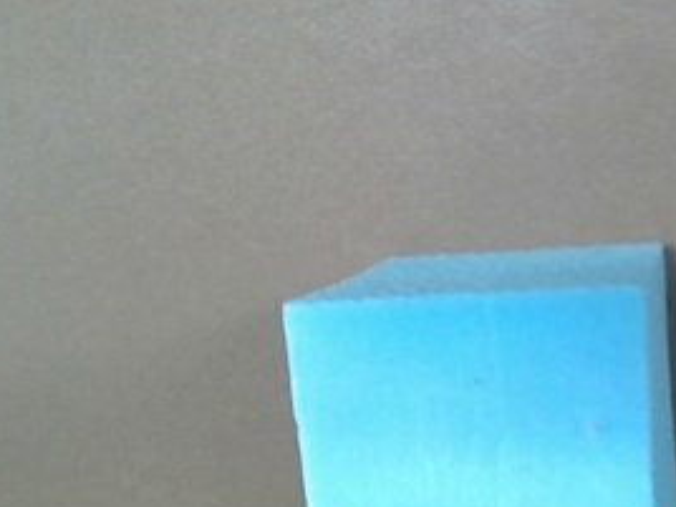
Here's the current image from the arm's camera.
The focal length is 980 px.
[request] Assess if the blue block at (485, 455) is at a larger distance from the camera than the spot at (119, 331).
[reply] Nope
[request] Is distance camera to the spot at (594, 341) smaller than 8.5cm?
[reply] Nope
[request] Looking at this photo, what's the depth of the spot at (372, 369)?
[reply] 15.2cm
[request] How far is the spot at (407, 243) from where the picture was taken?
[reply] 22.0cm
[request] Estimate the real-world distance between the spot at (26, 69) and the spot at (407, 243).
[reply] 10.4cm
[request] I'd like the distance from the camera to the spot at (26, 69).
[reply] 25.0cm
[request] What's the depth of the spot at (167, 346) in this frame?
[reply] 24.5cm
